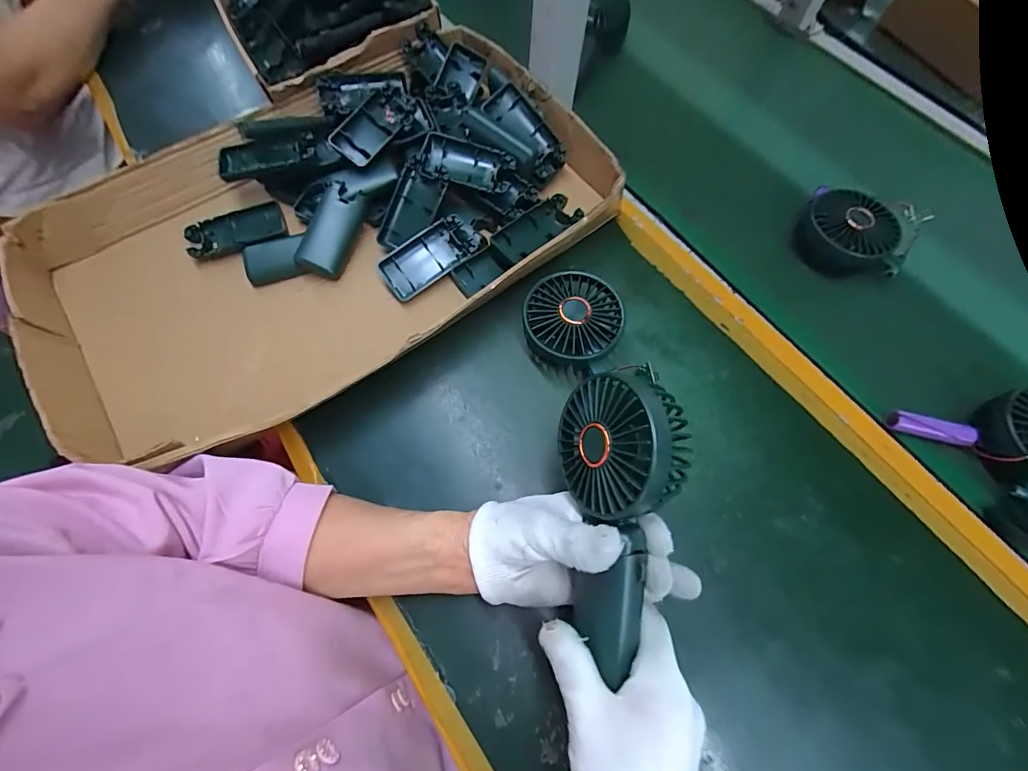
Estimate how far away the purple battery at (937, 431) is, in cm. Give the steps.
Opposite edges: (887, 419), (978, 439)
True size ~ 8.2 cm
Size in the image = sqrt((978 - 887)**2 + (439 - 419)**2) = 93 px
Focal length ~ 440 px
Depth = focal length * true size / size in the image = 440 * 8.2 / 93 = 38.8 cm
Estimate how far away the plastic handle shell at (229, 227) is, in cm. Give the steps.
Opposite edges: (186, 248), (284, 219)
True size ~ 10.5 cm
Size in the image = sqrt((284 - 186)**2 + (248 - 219)**2) = 102 px
Depth = focal length * true size / size in the image = 440 * 10.5 / 102 = 45.3 cm
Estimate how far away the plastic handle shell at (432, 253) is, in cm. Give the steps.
Opposite edges: (387, 286), (472, 226)
True size ~ 10.3 cm
Size in the image = sqrt((472 - 387)**2 + (286 - 226)**2) = 104 px
Depth = focal length * true size / size in the image = 440 * 10.3 / 104 = 43.6 cm
